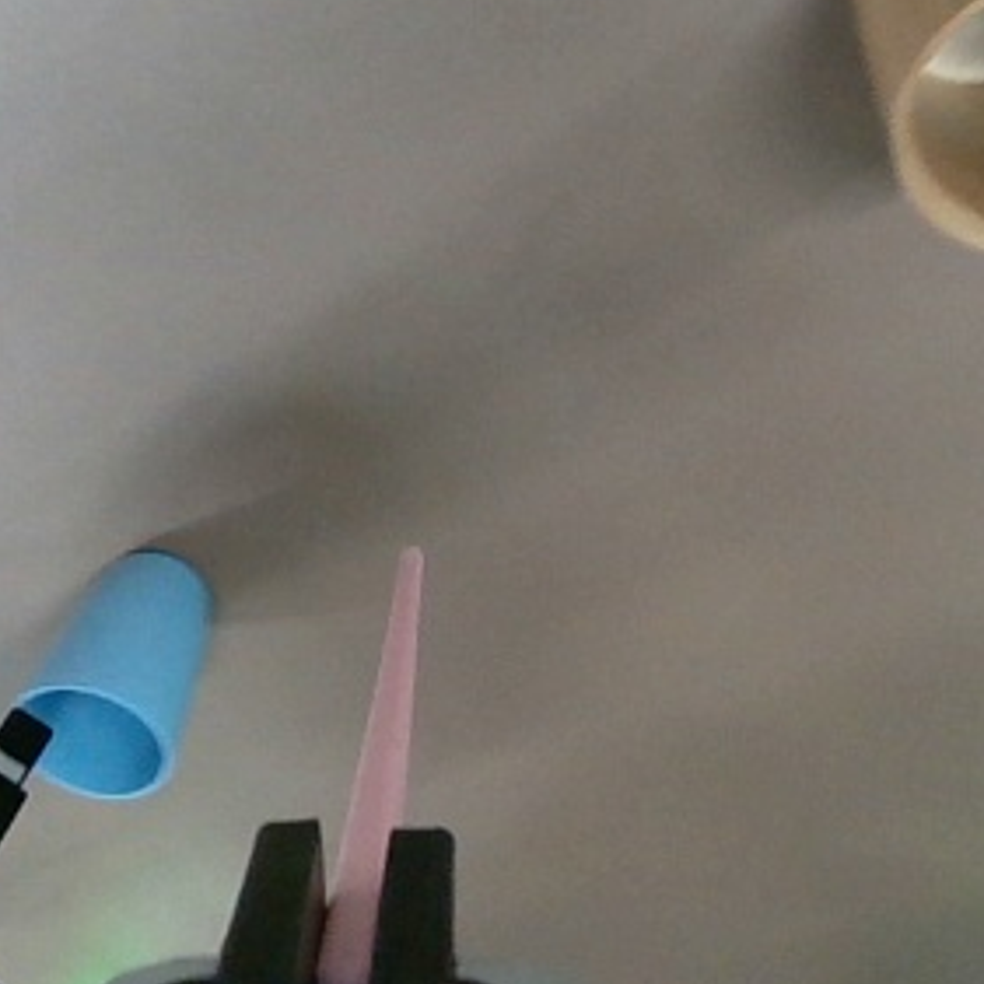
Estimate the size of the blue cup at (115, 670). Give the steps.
Actual size ≈ 11.8 cm
Edge pixels: (78, 793), (151, 552)
Size in pixels = √((151 - 78)² + (793 - 552)²) = 252 px
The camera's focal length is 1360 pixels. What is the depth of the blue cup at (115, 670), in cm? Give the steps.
Distance from the camera = focal length · actual size / size in pixels = 1360 · 11.8 / 252 = 63.7 cm
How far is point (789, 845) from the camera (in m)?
0.748
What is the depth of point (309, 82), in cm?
52.1
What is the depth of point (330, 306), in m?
0.580
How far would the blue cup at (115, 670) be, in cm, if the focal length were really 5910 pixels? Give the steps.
Distance from the camera = focal length · actual size / size in pixels = 5910 · 11.8 / 252 = 276.7 cm
